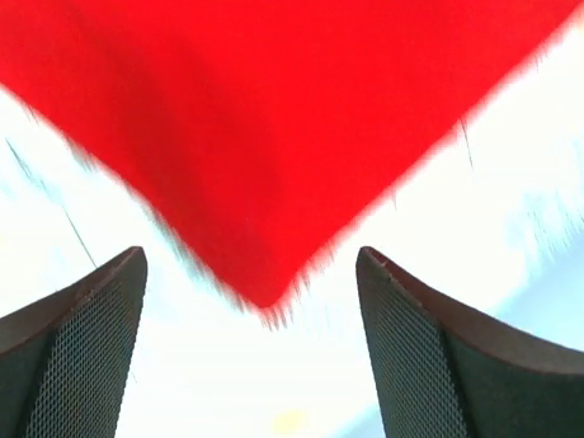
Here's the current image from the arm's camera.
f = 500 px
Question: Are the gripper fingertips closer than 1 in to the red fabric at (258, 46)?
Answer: No

